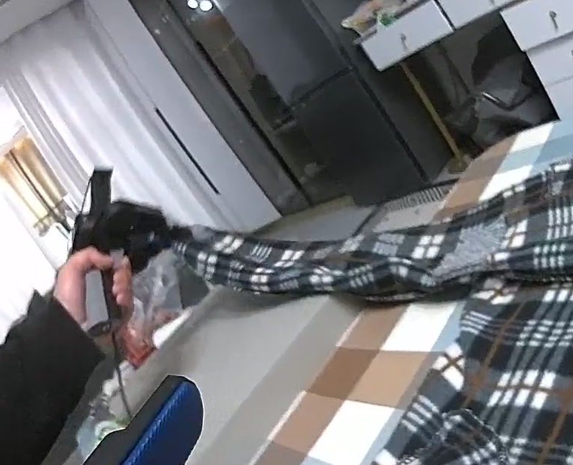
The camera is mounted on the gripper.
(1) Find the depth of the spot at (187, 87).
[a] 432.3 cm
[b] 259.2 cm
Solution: b
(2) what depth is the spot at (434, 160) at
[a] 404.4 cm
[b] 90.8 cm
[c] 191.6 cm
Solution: c
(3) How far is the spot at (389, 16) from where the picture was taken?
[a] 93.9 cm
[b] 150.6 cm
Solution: b
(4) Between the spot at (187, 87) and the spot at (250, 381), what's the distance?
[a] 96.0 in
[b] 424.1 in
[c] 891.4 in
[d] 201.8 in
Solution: a
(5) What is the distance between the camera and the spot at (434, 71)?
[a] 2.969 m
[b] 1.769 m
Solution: b
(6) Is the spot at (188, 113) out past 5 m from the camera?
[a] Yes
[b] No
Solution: b
